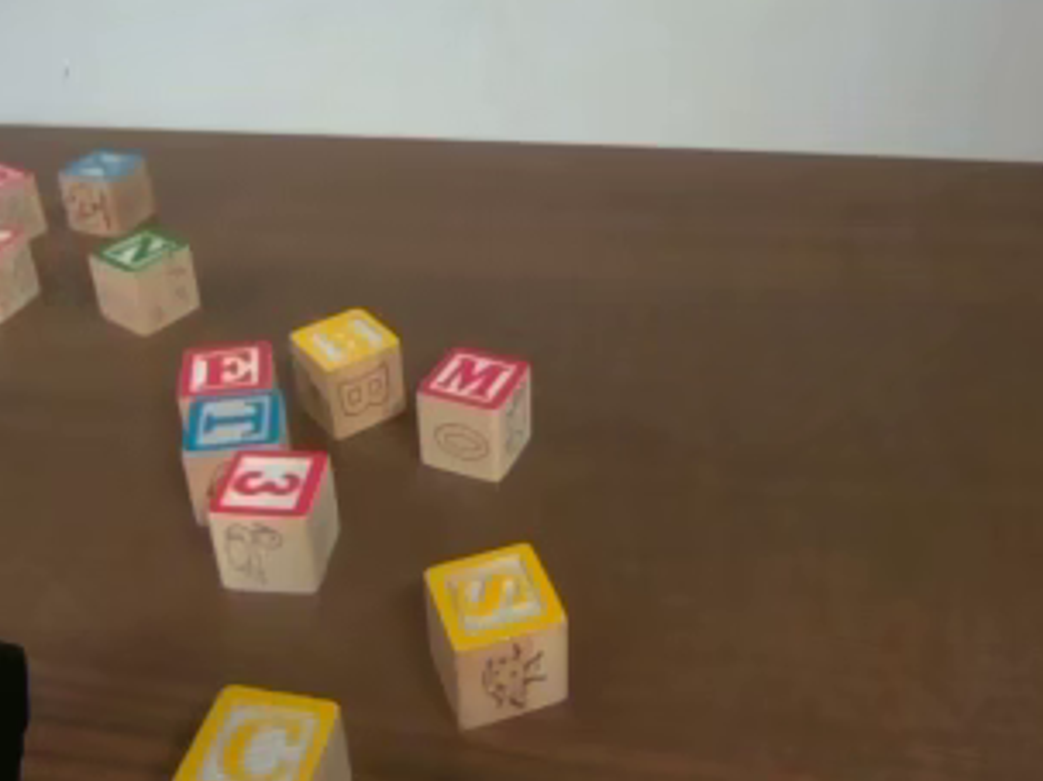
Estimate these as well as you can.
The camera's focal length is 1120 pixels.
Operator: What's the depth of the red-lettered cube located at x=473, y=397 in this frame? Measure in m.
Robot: 0.370 m
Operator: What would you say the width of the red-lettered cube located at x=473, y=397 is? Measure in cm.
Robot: 4.0 cm
